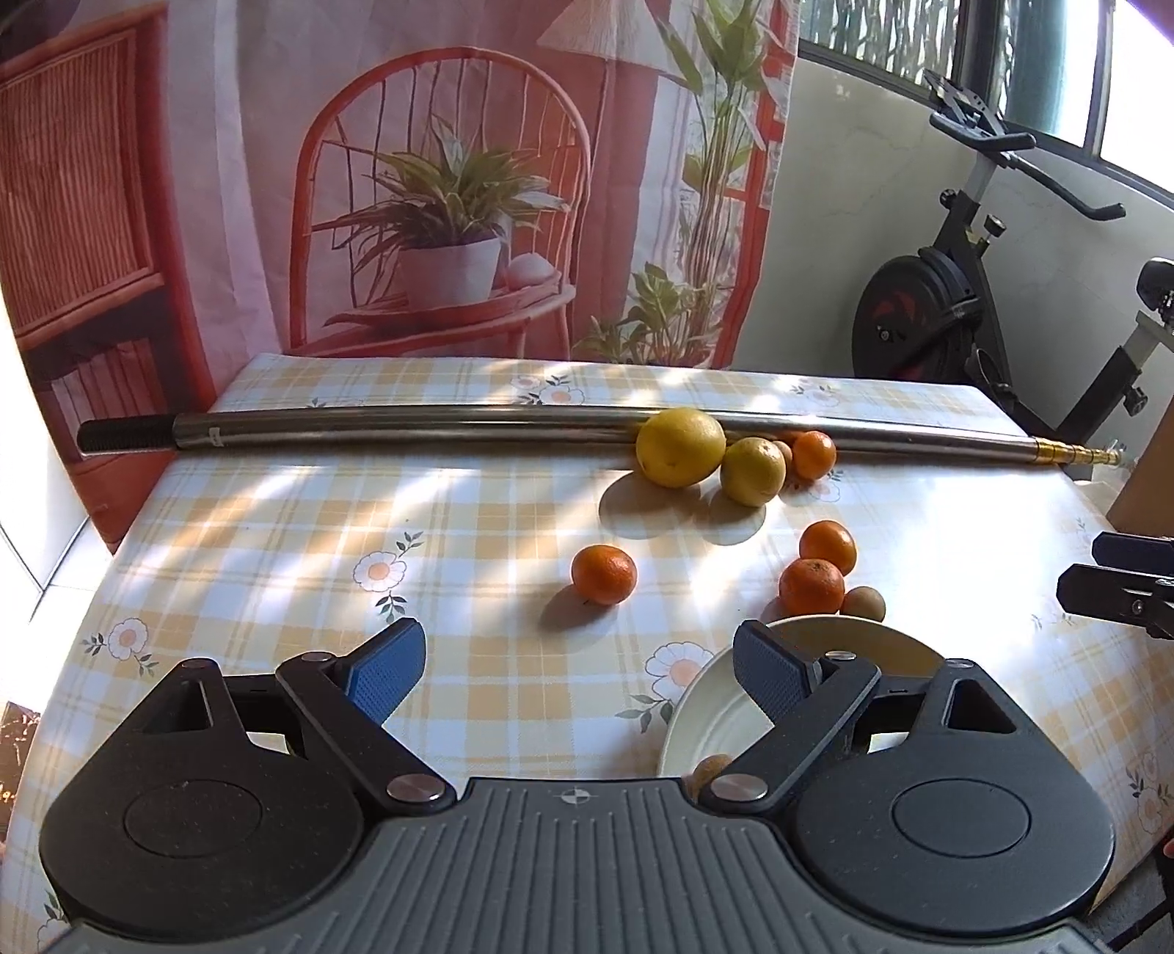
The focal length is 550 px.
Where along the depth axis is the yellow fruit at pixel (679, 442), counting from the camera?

0.341 meters

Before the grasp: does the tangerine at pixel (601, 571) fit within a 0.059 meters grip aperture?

Yes

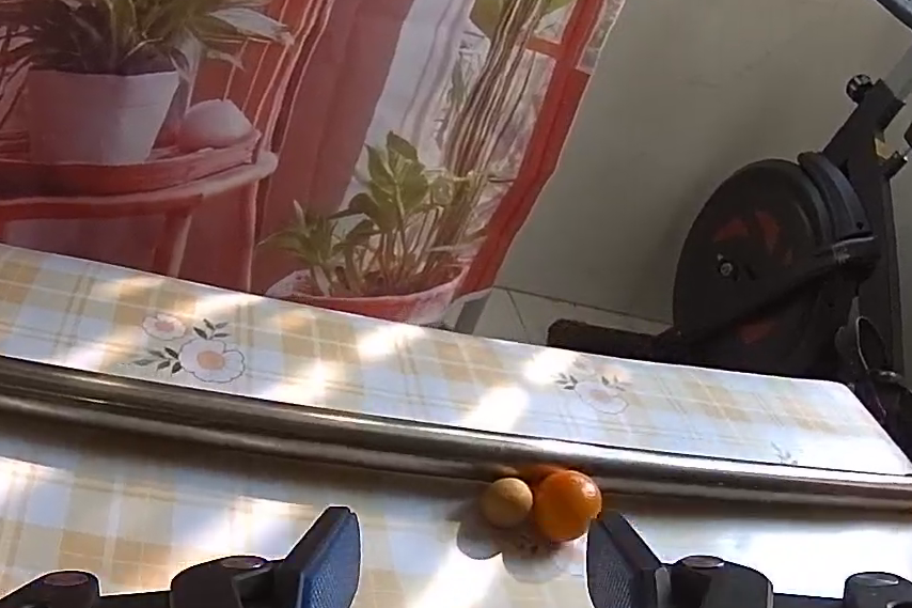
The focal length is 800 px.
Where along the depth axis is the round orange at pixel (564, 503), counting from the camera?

0.396 meters

